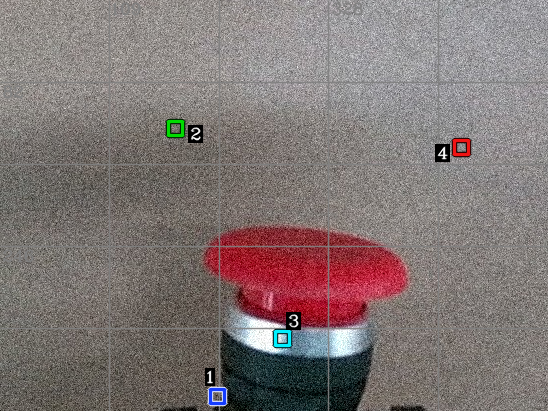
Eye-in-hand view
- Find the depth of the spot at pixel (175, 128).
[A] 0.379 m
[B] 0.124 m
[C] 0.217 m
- [C] 0.217 m
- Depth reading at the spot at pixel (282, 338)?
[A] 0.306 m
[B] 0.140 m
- [B] 0.140 m
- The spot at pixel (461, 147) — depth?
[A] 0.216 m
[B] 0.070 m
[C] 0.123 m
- [A] 0.216 m
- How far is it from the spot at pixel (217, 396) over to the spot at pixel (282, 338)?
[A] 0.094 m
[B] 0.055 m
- [A] 0.094 m
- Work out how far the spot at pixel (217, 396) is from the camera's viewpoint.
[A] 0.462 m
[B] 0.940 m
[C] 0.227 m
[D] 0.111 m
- [C] 0.227 m
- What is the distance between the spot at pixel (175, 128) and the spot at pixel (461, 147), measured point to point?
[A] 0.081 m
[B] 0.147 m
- [A] 0.081 m
